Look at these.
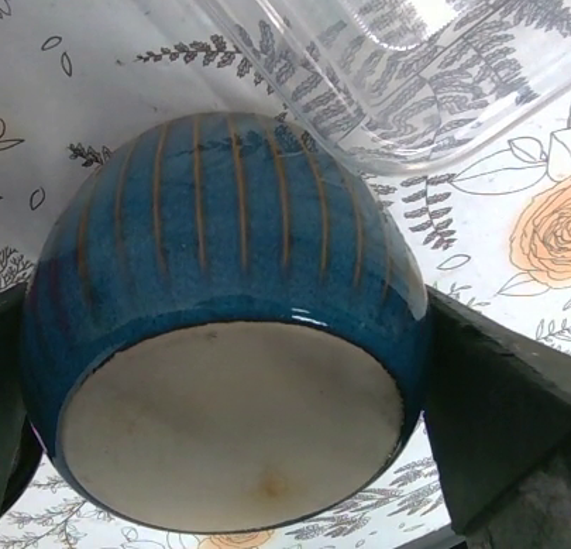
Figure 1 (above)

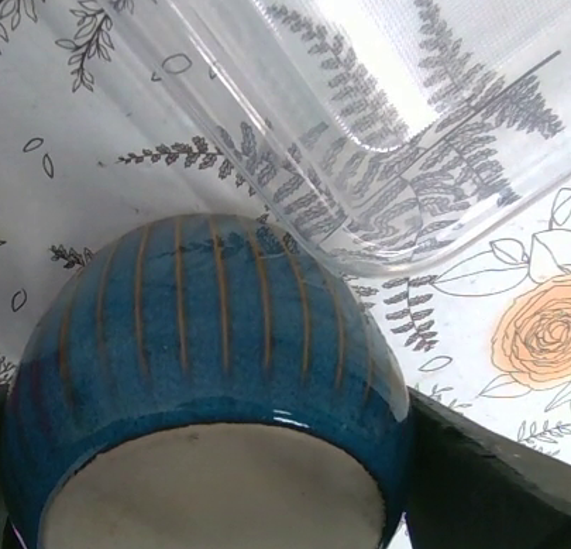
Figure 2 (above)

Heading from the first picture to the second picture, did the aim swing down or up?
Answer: up
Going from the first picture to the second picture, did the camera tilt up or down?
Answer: up
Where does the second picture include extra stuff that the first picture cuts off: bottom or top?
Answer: top
